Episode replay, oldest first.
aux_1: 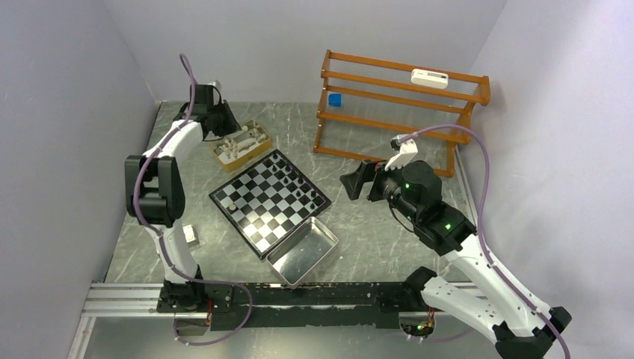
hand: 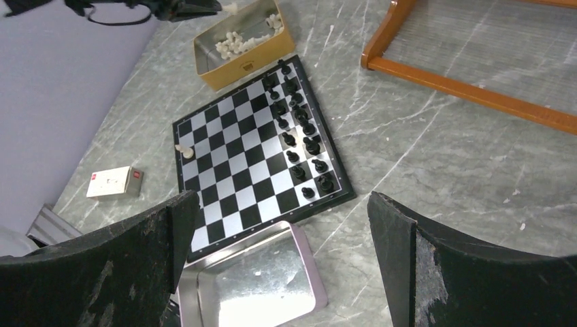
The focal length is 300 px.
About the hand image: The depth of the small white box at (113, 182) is 57.0 centimeters.
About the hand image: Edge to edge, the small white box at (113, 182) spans 6.0 centimeters.
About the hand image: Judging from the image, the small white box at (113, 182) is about 11.6 centimeters long.
